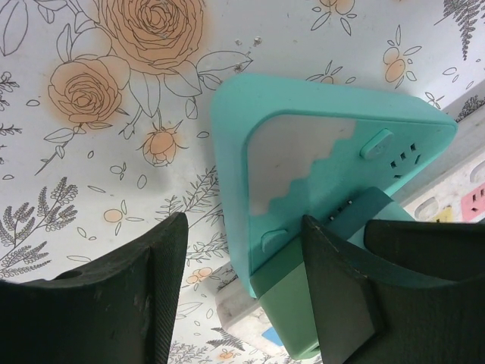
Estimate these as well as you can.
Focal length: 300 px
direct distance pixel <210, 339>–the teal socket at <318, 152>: 8.1 in
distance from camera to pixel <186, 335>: 9.4 in
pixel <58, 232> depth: 6.1 in
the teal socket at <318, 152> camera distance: 4.8 in
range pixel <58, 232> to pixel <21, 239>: 0.7 in
